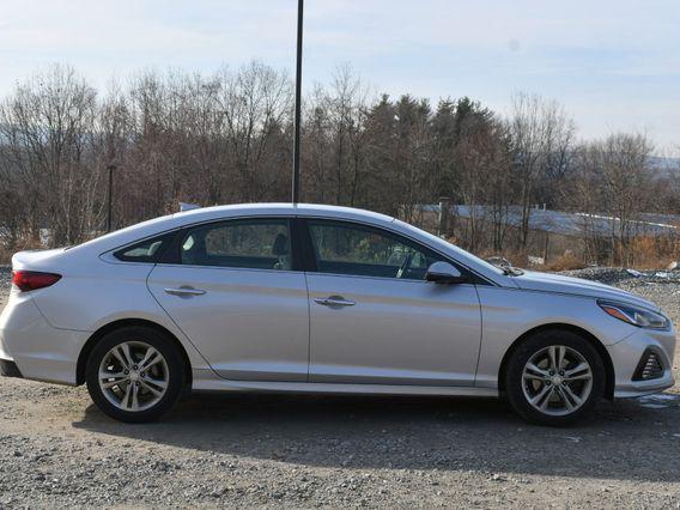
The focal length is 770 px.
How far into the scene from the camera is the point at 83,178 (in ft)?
102

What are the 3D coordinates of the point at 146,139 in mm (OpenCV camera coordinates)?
(-10078, -6021, 40219)

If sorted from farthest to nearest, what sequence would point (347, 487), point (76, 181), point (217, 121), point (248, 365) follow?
point (217, 121) > point (76, 181) > point (248, 365) > point (347, 487)

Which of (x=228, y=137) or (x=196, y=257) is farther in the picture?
(x=228, y=137)

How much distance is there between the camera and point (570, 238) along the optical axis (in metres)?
48.7

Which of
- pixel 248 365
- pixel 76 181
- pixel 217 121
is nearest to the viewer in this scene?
pixel 248 365

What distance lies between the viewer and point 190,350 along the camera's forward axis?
5.51 m

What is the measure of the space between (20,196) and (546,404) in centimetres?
3842

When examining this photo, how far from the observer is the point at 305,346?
552cm

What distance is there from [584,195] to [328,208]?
4650 cm

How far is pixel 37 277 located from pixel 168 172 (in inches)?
1231

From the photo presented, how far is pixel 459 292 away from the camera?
5.59 meters

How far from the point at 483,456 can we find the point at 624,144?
5057cm

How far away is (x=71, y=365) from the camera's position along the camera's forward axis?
552 cm

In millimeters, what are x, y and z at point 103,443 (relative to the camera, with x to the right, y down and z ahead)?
(-1566, 1248, 5108)

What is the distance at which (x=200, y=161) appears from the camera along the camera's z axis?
37.0m

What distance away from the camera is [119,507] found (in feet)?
13.3

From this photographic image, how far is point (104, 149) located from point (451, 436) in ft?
124

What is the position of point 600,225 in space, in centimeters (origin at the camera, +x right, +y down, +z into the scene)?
(1583, -178, 4710)

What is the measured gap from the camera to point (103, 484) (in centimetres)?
435

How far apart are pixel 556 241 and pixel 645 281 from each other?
3449 centimetres

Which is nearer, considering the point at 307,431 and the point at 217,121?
the point at 307,431
